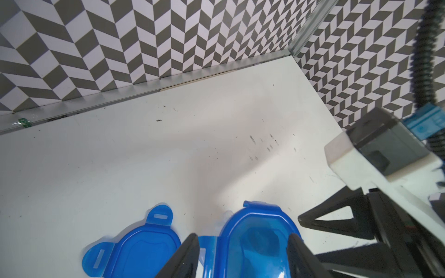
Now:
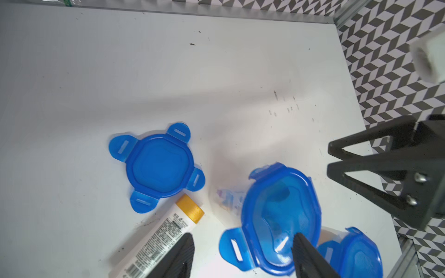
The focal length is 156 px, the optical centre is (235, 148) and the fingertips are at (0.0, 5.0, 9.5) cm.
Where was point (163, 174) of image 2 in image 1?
[149, 272]
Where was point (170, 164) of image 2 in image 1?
[154, 257]
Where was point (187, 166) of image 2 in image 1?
[175, 251]
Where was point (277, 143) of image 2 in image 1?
[266, 187]
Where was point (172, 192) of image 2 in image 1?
out of view
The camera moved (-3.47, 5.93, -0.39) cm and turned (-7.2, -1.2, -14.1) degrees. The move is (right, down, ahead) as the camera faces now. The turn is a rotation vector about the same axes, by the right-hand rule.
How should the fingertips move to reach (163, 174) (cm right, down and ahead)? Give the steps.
In image 1: (149, 272)
Lens distortion: small, but non-square pixels can throw off triangulation
Estimated depth ~ 22.8 cm
Right of the camera ~ -10.7 cm
Down from the camera ~ 3.5 cm
Offset = (right, down, depth) - fingertips = (-10.7, 3.5, 22.8) - (0.0, 5.0, 9.5) = (-10.7, -1.5, 13.3) cm
Would closing now pinch that exact spot? no
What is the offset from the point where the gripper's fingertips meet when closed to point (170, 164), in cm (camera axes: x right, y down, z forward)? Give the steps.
In image 1: (154, 257)
Lens distortion: small, but non-square pixels can throw off triangulation
Estimated depth ~ 23.3 cm
Right of the camera ~ -9.9 cm
Down from the camera ~ 2.3 cm
Offset = (right, down, depth) - fingertips = (-9.9, 2.3, 23.3) - (0.0, 5.0, 9.5) = (-9.9, -2.7, 13.8) cm
Would closing now pinch that exact spot? no
